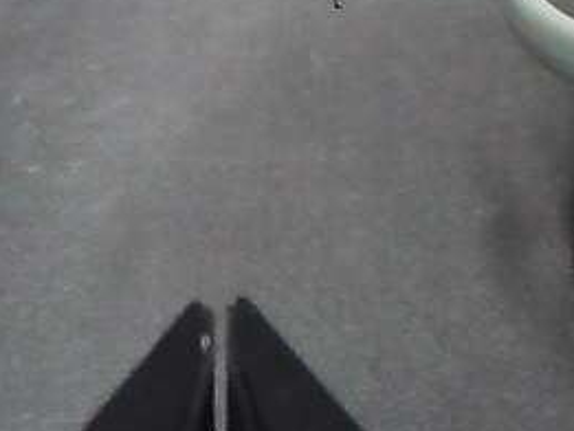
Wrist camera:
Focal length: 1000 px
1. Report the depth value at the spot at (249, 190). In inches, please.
About 14.3 inches
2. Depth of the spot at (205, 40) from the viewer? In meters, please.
About 0.456 meters
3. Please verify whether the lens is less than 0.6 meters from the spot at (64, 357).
Yes
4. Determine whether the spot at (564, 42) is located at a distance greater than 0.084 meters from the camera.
Yes
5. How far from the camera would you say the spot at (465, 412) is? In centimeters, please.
About 27.9 centimeters
